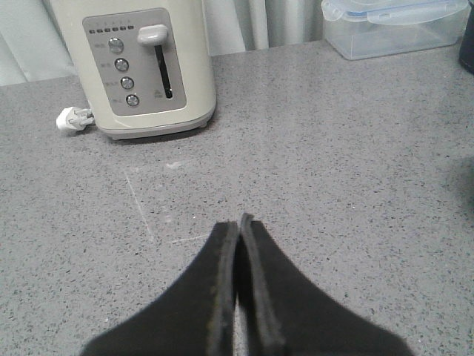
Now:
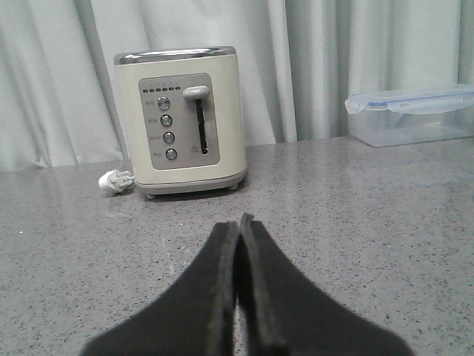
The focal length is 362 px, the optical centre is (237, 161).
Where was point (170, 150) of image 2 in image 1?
[131, 97]
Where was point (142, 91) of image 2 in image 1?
[88, 32]
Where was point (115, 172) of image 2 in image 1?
[73, 109]
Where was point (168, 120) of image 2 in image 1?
[124, 64]
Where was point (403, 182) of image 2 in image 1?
[373, 116]
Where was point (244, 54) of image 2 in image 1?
out of view
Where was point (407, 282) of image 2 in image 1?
[366, 254]
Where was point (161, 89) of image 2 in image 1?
[110, 29]
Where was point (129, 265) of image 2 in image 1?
[105, 236]
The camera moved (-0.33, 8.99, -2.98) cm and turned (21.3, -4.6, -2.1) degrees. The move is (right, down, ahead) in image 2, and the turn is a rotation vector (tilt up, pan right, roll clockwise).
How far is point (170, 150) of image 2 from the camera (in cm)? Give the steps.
In image 1: (131, 97)
Lens distortion: small
Corrected for the turn = (131, 97) rotated by (-21.3, 4.6, 2.1) degrees = (162, 230)
Disparity in y = 230 − 150 = 80 px
Pixels from centre = 230 − 161 = 69 px
Depth = (focal length × move down − pixels from centre × move ahead) ÷ disparity = (362 × 8.99 − 69 × (-2.98)) ÷ 80 = (3254.38 − (-205.62)) ÷ 80 = 3460 ÷ 80 = 43.2 cm
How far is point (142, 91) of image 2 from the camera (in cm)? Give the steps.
In image 1: (88, 32)
Lens distortion: small
Corrected for the turn = (88, 32) rotated by (-21.3, 4.6, 2.1) degrees = (131, 169)
Disparity in y = 169 − 91 = 78 px
Pixels from centre = 169 − 161 = 8 px
Depth = (focal length × move down − pixels from centre × move ahead) ÷ disparity = (362 × 8.99 − 8 × (-2.98)) ÷ 78 = (3254.38 − (-23.84)) ÷ 78 = 3278.22 ÷ 78 = 42.0 cm
